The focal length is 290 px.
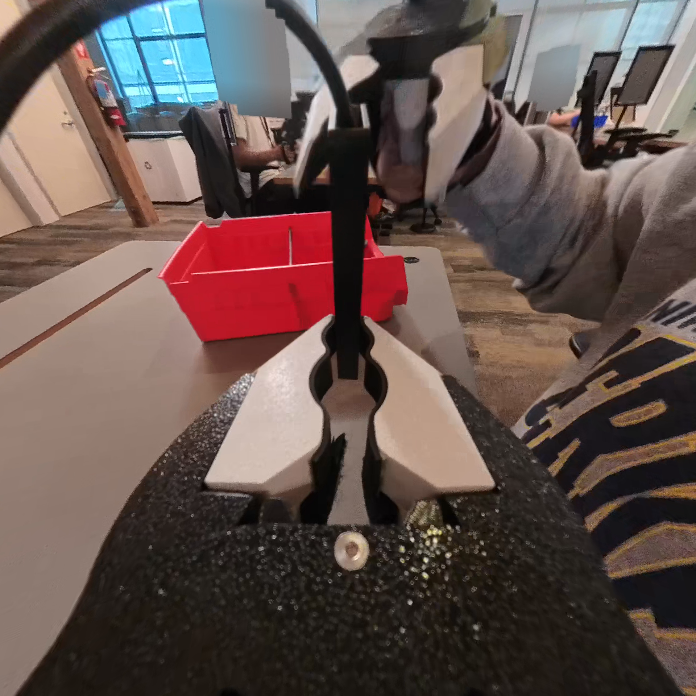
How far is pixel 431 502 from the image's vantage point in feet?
0.198

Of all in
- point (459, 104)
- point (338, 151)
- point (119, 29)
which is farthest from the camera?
point (119, 29)

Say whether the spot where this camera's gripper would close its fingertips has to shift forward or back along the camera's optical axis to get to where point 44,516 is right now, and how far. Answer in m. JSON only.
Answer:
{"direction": "forward", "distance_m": 0.077}

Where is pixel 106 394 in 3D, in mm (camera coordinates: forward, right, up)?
(328, -271, -53)

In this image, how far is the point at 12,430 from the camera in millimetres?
293

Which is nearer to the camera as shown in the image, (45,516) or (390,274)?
(45,516)

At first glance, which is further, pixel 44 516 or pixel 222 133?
pixel 222 133

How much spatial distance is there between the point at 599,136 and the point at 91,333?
143.10 inches

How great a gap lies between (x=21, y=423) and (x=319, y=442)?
15.89 inches

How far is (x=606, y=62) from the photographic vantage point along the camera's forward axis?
83.28 inches

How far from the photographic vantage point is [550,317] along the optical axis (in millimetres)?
1663

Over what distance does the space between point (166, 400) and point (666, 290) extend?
1.563 ft

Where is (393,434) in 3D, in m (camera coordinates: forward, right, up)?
(0.075, 0.012, -0.022)

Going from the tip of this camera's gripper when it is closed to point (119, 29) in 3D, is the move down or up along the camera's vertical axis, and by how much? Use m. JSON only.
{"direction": "up", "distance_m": 4.296}

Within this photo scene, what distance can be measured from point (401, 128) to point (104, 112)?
151.15 inches

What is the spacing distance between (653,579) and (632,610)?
0.020 m

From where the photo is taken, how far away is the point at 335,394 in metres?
0.319

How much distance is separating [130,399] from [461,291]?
1.932 m

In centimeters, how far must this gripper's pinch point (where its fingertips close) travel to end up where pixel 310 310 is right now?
24.1

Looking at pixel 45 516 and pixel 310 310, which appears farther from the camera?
pixel 310 310

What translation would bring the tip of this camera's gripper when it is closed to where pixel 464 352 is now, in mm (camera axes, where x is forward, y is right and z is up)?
(214, 147, -21)

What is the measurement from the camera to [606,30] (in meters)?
4.673

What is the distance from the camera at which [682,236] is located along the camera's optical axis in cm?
22.9

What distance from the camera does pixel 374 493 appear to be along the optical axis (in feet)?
0.768

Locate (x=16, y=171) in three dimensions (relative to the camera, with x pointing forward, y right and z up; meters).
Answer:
(3.076, -3.488, 1.861)

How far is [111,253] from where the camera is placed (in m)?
0.663

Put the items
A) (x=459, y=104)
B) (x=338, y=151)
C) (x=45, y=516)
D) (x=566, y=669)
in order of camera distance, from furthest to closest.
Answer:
(x=45, y=516) > (x=459, y=104) > (x=338, y=151) > (x=566, y=669)
